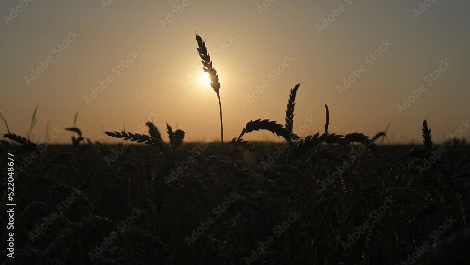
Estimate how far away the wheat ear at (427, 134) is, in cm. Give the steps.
Opposite edges: (424, 119), (429, 149)
Actual size: about 28.1 cm
Apparent size = sqrt((429 - 424)^2 + (149 - 119)^2) = 30 px
Focal length: about 360 px
Distance from the camera = focal length * actual size / apparent size = 360 * 28.1 / 30 = 337.2 cm
